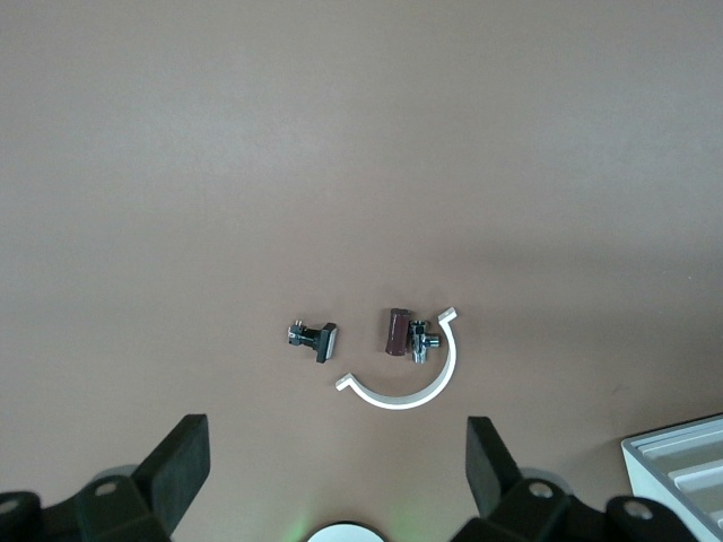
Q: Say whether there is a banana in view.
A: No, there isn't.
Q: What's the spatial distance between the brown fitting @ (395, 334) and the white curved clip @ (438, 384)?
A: 9.5 cm
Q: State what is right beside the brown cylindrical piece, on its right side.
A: A small shiny metal fitting is right beside the brown piece.
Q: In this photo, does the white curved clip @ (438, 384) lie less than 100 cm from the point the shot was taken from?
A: yes
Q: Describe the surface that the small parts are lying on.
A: A plain, smooth beige-grey surface.
